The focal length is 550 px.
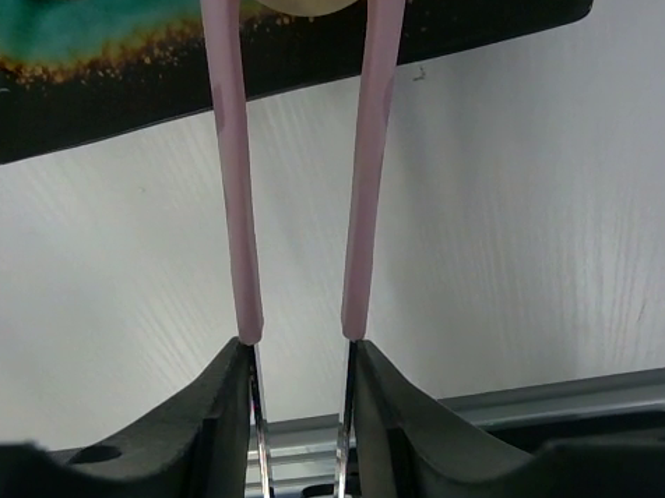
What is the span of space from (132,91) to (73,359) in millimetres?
183

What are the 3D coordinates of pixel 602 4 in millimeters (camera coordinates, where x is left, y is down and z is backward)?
(-85, -77, -179)

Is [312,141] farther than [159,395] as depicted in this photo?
No

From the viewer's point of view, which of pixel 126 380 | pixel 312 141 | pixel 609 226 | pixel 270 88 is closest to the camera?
pixel 270 88

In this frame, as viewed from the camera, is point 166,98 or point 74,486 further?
point 166,98

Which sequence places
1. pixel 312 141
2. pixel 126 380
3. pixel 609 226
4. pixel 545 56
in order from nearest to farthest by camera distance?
1. pixel 545 56
2. pixel 312 141
3. pixel 609 226
4. pixel 126 380

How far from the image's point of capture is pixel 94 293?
0.863 ft

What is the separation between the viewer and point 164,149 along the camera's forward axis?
0.214 meters

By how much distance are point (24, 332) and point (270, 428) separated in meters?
0.152

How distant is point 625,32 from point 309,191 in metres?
0.122

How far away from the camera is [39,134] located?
18.3 cm

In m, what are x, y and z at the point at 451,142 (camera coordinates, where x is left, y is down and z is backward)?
(-0.045, -0.040, -0.210)

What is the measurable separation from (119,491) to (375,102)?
93mm

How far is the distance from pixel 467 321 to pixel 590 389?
0.092 meters

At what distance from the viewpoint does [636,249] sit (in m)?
0.239

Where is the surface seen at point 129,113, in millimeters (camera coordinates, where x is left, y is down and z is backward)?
(66, -44, -177)

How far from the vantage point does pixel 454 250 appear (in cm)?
24.2

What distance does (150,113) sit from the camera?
17.6 cm

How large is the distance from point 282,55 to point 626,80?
0.390ft

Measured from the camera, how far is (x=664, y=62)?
190 mm

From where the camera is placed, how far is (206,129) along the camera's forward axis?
0.684ft

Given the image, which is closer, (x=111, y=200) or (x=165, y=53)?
(x=165, y=53)

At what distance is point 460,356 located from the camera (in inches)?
11.27
